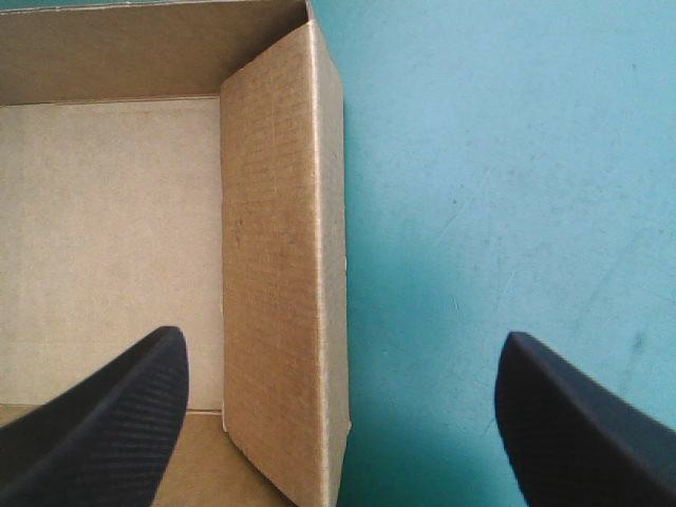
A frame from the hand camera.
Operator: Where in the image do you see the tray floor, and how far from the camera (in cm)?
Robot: column 107, row 233, 30.7 centimetres
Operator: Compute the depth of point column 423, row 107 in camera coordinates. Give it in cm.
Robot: 29.0 centimetres
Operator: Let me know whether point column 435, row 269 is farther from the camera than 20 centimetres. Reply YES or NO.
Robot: YES
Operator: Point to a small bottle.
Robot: not in this picture
